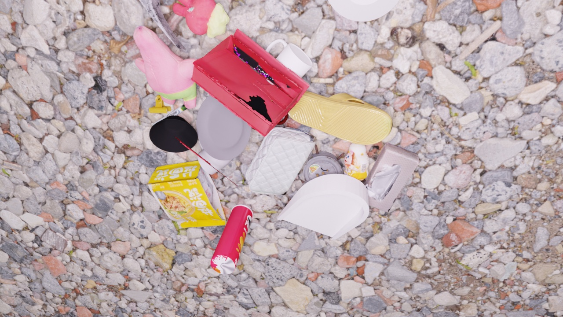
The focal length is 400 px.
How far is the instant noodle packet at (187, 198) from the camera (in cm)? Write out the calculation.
Endpoints: (152, 194), (218, 194)
Real size ≈ 19.5 cm
Apparent size = 218 - 152 = 66 px
Distance = focal length * real size / apparent size = 400 * 19.5 / 66 = 118.2 cm
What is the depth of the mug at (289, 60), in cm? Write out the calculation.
Endpoints: (272, 41), (308, 70)
Real size ≈ 10.9 cm
Apparent size = sqrt((308 - 272)^2 + (70 - 41)^2) = 46 px
Distance = focal length * real size / apparent size = 400 * 10.9 / 46 = 94.8 cm
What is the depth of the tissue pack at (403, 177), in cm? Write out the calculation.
Endpoints: (404, 149), (372, 207)
Real size ≈ 17.5 cm
Apparent size = sqrt((404 - 372)^2 + (207 - 149)^2) = 66 px
Distance = focal length * real size / apparent size = 400 * 17.5 / 66 = 106.1 cm
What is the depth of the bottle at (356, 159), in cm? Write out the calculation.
Endpoints: (356, 143), (356, 179)
Real size ≈ 9.1 cm
Apparent size = 179 - 143 = 36 px
Distance = focal length * real size / apparent size = 400 * 9.1 / 36 = 101.1 cm
